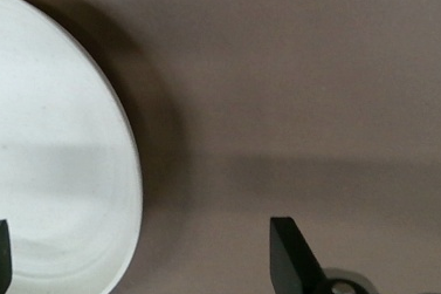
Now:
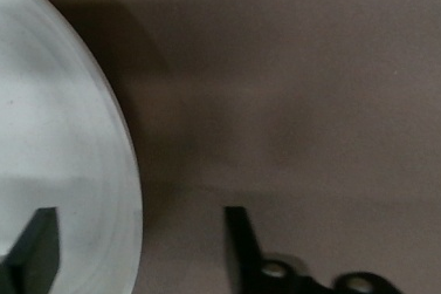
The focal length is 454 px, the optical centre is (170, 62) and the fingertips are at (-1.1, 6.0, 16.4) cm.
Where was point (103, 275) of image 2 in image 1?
[117, 233]
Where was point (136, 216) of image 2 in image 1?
[140, 186]
